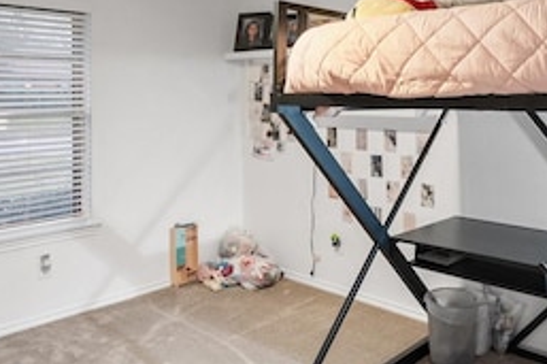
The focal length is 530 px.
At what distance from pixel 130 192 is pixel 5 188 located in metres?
0.76

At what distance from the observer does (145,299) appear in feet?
13.3

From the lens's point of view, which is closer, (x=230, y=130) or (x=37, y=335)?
(x=37, y=335)

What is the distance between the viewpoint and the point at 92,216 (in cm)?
391

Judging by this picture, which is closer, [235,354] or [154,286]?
[235,354]

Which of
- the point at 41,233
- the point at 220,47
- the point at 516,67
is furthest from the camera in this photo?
the point at 220,47

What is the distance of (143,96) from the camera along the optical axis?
402cm

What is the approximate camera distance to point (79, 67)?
375 cm

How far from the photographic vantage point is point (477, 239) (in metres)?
2.60

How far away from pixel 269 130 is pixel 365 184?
3.27 feet

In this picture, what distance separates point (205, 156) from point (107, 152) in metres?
0.76

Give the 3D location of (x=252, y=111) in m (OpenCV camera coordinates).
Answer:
(-0.14, -0.60, 4.39)

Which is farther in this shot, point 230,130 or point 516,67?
point 230,130

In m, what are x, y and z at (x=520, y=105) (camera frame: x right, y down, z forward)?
(0.72, -0.22, 1.44)

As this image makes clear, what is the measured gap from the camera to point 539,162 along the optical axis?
2.65 metres

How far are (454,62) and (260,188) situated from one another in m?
3.06

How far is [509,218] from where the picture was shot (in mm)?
2825

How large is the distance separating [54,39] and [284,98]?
214 centimetres

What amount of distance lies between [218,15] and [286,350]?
2576mm

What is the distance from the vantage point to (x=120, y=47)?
3.86 metres

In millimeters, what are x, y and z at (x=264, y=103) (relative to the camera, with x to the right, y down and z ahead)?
(-38, -647, 4250)

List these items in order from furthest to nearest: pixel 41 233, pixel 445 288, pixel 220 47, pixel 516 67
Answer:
pixel 220 47, pixel 41 233, pixel 445 288, pixel 516 67

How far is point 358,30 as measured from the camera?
5.57ft
